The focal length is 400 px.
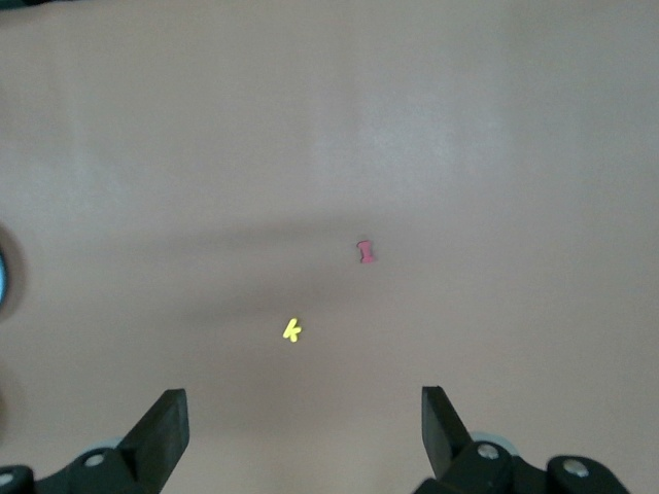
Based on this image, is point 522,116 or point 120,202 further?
point 120,202

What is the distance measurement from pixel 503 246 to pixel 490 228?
3.2cm

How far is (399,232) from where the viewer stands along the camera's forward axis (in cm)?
57.9

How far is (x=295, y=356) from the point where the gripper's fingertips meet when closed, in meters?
0.47

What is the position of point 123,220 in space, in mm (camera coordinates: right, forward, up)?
(-316, 600, 42)

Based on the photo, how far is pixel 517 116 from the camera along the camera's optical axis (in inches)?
21.33

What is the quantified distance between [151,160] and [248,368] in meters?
0.35

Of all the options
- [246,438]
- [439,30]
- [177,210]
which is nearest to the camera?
[439,30]

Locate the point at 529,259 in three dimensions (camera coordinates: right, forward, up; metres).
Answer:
(0.287, 0.575, -0.016)

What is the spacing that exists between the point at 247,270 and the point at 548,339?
46.3 centimetres

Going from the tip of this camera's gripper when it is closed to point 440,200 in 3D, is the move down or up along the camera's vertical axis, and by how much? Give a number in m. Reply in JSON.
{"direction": "up", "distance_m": 0.129}

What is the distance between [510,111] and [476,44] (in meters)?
0.10

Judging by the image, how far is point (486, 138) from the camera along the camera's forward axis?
21.65 inches

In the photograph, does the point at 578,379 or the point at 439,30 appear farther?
the point at 578,379

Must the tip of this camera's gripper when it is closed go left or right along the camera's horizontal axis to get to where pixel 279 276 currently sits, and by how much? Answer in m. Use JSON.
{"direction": "left", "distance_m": 0.068}

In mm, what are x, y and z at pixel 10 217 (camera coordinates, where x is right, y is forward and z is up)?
(-498, 611, 48)

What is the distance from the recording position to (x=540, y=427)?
61.8 centimetres

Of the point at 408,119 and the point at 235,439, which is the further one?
the point at 235,439

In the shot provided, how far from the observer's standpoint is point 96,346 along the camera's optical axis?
0.63m

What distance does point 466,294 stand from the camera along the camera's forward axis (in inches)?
23.19

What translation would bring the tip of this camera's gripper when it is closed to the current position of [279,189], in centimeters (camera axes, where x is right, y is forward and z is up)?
(-6.5, 41.5, 14.5)

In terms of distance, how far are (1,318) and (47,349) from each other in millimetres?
90

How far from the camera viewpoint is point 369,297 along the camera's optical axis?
0.60 metres

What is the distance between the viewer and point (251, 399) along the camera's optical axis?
633 mm

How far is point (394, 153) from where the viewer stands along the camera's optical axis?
0.56 metres

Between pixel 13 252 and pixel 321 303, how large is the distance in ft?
1.61

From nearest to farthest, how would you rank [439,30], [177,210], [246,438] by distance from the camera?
1. [439,30]
2. [177,210]
3. [246,438]
